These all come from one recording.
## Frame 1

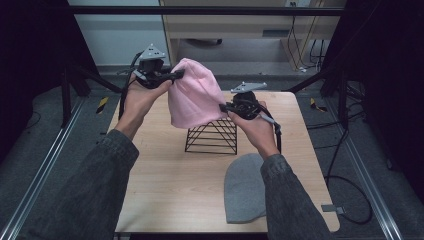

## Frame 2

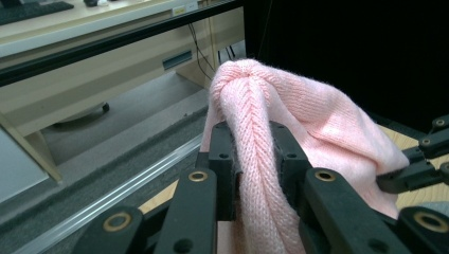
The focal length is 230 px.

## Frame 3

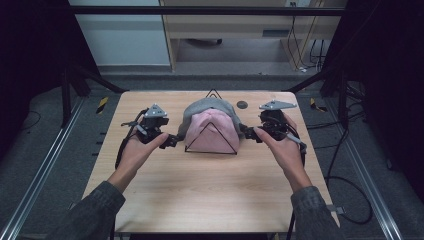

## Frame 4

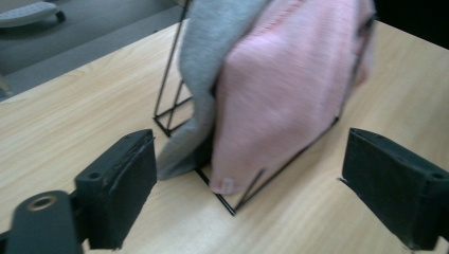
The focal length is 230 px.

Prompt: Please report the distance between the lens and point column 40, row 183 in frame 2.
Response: 1.17 m

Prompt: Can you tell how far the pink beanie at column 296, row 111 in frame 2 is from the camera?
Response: 0.14 m

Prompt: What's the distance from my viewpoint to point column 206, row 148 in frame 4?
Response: 0.25 m

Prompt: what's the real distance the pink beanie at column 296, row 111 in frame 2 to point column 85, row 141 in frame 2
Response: 1.64 m

